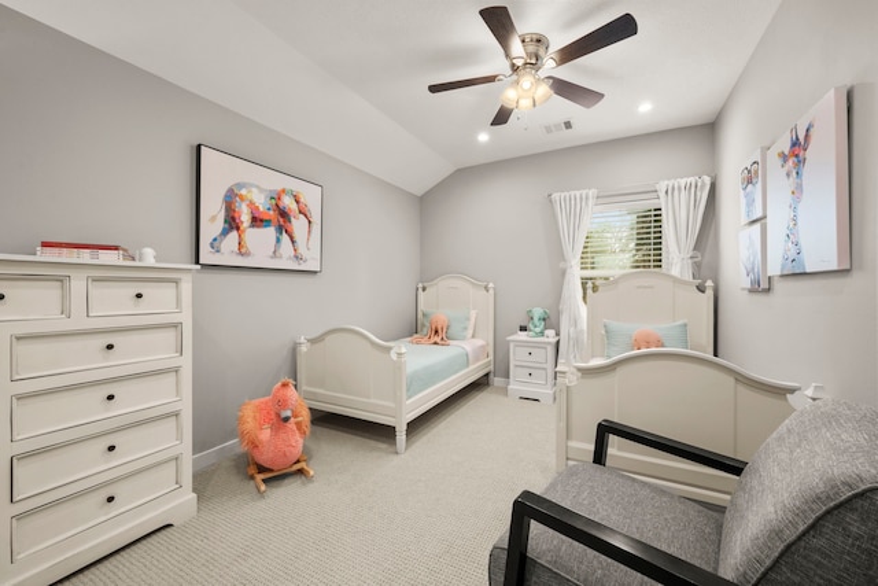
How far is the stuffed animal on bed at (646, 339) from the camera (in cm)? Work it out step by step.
Endpoints: (632, 340), (662, 340)
Real span ≈ 24.4 cm
Span in the image = 662 - 632 = 30 px
Focal length ≈ 360 px
Distance = focal length · real span / span in the image = 360 · 24.4 / 30 = 292.8 cm
